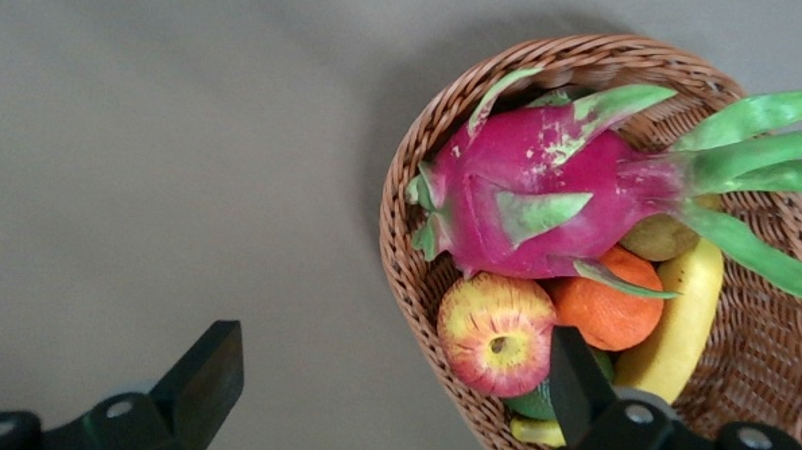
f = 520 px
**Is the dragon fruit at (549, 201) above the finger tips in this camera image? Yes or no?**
yes

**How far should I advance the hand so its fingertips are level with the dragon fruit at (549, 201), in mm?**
approximately 76 mm

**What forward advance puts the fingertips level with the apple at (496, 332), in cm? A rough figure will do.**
approximately 12 cm

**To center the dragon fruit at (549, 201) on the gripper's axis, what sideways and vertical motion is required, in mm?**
64 mm to the right / 36 mm up

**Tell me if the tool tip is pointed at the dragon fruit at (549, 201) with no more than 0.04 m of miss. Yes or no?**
no

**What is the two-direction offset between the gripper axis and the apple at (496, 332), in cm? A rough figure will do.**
5 cm to the right / 4 cm down

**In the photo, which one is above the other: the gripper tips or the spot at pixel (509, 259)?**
the spot at pixel (509, 259)

